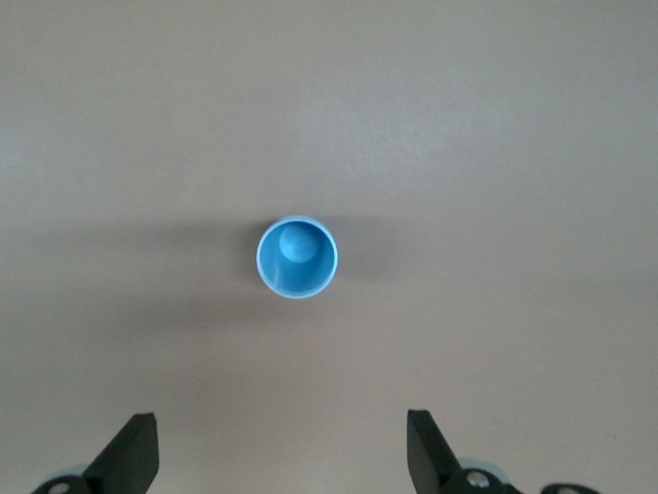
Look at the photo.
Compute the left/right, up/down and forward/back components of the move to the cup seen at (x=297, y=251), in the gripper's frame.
left by 0.1 inches, up by 1.4 inches, forward by 13.5 inches
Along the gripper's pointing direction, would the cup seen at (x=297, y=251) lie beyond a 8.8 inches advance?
yes
